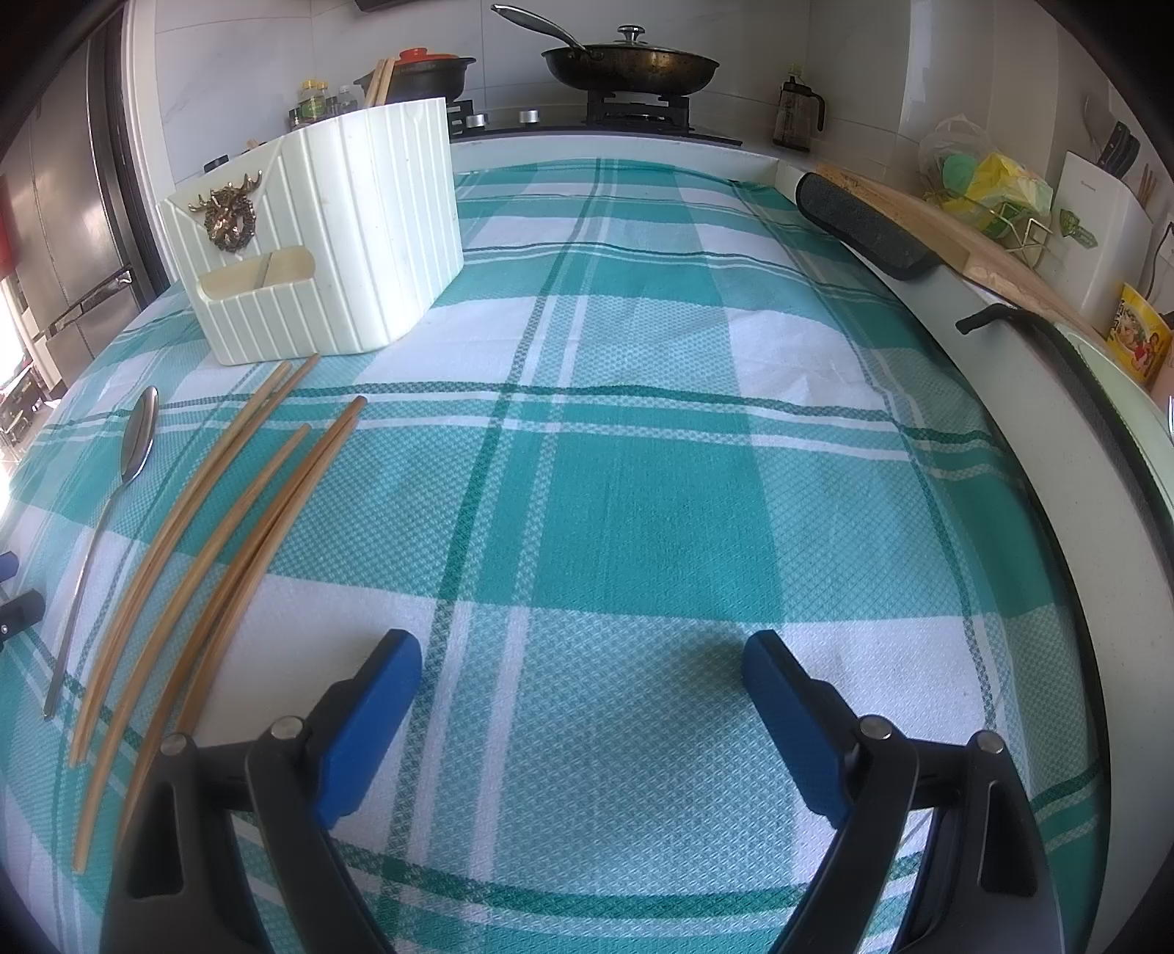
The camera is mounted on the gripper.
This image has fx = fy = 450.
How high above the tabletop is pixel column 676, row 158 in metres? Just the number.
0.027
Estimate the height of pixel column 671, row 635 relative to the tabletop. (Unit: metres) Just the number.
0.000
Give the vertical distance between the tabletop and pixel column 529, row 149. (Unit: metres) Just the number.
0.036
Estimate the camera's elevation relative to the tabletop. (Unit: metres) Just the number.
0.115
